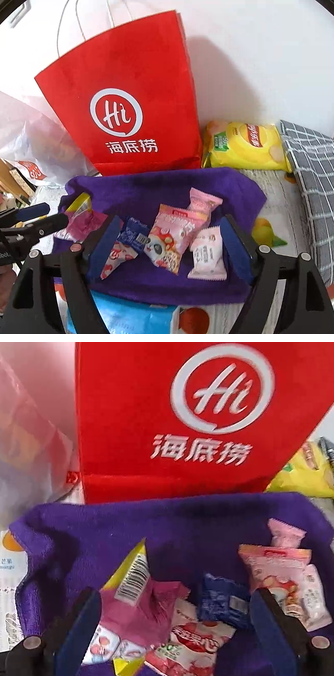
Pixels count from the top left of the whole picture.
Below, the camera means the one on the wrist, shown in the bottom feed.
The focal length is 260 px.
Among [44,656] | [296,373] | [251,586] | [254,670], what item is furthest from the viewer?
[251,586]

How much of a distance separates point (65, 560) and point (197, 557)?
134 mm

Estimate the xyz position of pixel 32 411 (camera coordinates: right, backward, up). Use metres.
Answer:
(-0.125, -0.203, 0.092)

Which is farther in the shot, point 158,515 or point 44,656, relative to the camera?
point 158,515

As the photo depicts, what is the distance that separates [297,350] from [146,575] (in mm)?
209

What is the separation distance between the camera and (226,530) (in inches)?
11.42

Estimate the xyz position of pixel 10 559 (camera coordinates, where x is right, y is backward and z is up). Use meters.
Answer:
(-0.160, -0.222, -0.049)

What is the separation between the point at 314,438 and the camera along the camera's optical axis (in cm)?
42.9

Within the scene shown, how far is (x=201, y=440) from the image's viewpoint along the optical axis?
0.742 feet

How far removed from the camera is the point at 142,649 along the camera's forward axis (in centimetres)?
15.8

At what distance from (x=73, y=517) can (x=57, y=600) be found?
0.261ft

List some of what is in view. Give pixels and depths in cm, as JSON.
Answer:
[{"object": "blue packet", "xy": [224, 602], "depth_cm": 22.0}, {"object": "purple cloth", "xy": [180, 523], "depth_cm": 27.8}]

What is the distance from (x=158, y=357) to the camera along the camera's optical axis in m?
0.153

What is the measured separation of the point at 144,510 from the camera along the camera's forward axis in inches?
10.02

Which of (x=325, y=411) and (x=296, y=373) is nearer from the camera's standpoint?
(x=296, y=373)

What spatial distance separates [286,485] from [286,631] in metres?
0.289

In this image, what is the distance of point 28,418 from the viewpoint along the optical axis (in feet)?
0.645

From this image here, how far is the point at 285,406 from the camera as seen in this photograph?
0.653 ft
